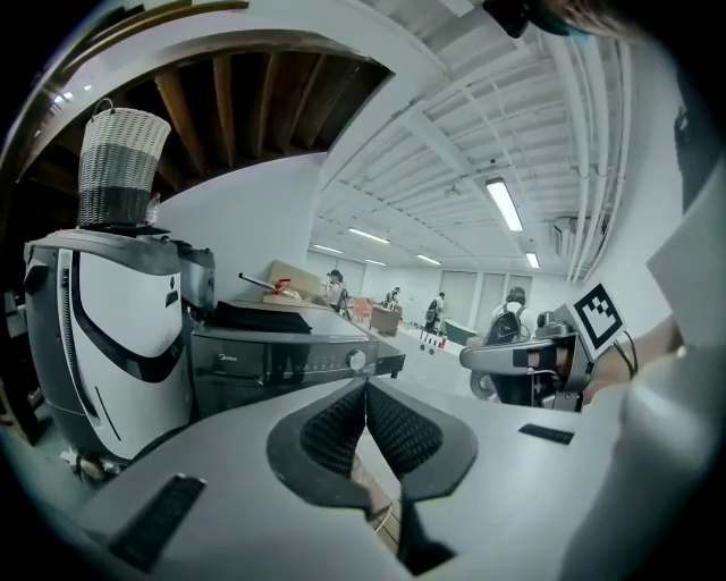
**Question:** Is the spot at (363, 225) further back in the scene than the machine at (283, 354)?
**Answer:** Yes

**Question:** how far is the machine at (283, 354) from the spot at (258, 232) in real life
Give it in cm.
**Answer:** 158.9 centimetres or so.

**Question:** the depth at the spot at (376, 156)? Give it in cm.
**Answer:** I'd say 178.0 centimetres.

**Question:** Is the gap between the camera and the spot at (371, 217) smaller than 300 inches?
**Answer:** Yes

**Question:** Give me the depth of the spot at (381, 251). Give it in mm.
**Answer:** The camera is 5661 millimetres from the spot at (381, 251).

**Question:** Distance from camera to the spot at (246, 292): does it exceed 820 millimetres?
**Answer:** Yes

